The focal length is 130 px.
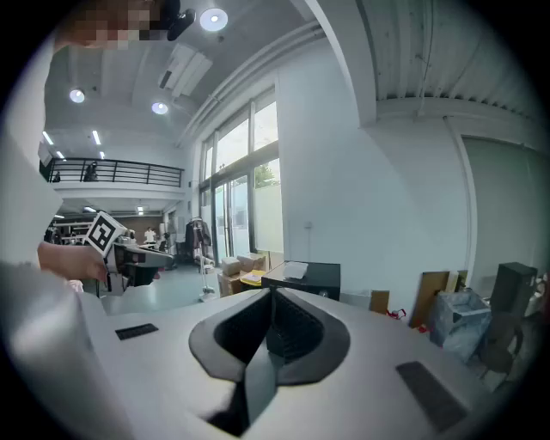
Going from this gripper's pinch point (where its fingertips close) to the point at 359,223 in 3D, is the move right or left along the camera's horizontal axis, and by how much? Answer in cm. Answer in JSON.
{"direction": "right", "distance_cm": 97.6}

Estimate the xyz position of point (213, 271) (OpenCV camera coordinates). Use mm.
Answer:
(-1623, 1331, 3247)

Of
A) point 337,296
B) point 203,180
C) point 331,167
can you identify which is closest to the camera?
point 337,296

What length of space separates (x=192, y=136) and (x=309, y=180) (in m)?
5.550

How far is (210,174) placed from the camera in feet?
12.915

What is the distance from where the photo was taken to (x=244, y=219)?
2934 mm

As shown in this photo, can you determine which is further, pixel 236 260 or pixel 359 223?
pixel 236 260

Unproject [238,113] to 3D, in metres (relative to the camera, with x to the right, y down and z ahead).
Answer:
(-1.089, -3.394, 3.307)

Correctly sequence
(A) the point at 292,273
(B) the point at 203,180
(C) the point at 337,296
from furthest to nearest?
(B) the point at 203,180
(A) the point at 292,273
(C) the point at 337,296

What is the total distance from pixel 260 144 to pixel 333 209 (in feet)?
7.330

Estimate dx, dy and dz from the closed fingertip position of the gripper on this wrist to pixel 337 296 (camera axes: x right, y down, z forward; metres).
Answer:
(0.423, 0.425, 0.634)

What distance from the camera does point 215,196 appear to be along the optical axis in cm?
375.8

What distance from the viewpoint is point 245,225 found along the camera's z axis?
292.2cm

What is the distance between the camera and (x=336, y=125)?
1.415 meters

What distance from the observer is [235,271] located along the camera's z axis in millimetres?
2007

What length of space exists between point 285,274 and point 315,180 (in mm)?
1240

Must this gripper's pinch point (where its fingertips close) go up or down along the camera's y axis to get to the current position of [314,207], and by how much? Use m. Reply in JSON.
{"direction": "up", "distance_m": 0.251}

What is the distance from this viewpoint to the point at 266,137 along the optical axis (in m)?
2.581

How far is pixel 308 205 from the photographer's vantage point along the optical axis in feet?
5.526

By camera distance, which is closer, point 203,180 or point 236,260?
point 236,260

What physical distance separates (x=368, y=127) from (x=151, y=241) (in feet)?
23.676

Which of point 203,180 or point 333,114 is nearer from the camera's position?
point 333,114

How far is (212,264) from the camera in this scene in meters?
3.330

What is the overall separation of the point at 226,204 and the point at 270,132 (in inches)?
80.64

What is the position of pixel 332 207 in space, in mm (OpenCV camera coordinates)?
(712, -186, 1506)

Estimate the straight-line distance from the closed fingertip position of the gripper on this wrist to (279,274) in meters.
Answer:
1.008

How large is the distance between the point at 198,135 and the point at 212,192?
273.9cm
